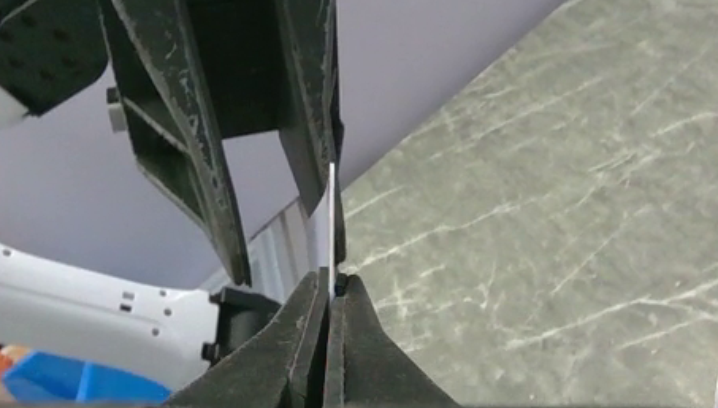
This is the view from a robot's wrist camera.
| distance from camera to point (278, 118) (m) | 0.232 |
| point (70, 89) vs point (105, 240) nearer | point (70, 89) |
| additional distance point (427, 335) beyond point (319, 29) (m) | 0.386 |
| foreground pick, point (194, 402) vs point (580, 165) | point (194, 402) |
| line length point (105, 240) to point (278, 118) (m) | 0.629 |
